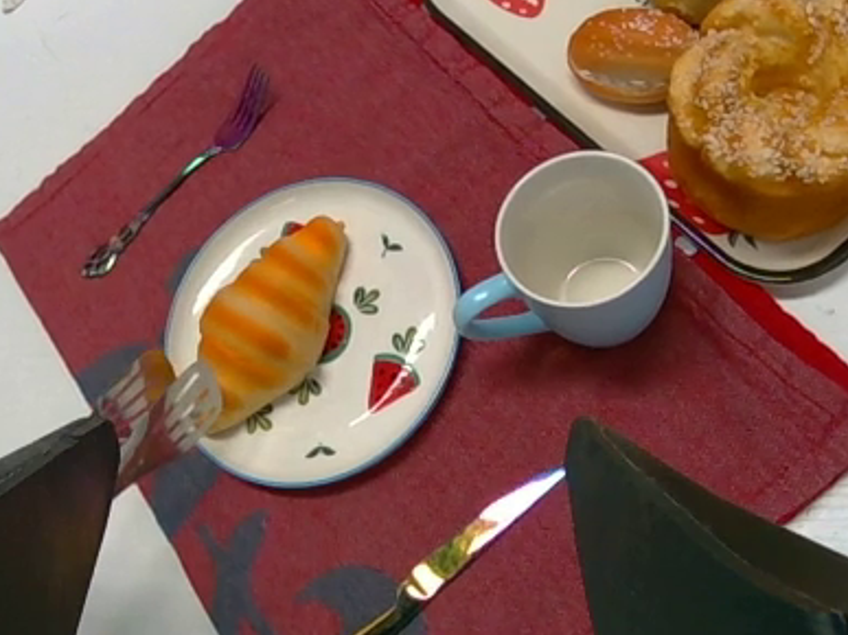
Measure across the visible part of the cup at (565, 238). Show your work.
Real span: about 9.0 cm
Opposite edges: (559, 333), (571, 154)
Apparent span = sqrt((571 - 559)^2 + (333 - 154)^2) = 179 px
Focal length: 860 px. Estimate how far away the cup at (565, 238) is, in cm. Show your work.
Distance from the camera = focal length * real span / apparent span = 860 * 9.0 / 179 = 43.2 cm
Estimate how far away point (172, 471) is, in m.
0.567
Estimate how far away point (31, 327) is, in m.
0.657
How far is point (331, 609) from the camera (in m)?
0.501
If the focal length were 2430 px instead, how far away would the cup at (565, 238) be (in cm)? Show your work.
Distance from the camera = focal length * real span / apparent span = 2430 * 9.0 / 179 = 122.2 cm
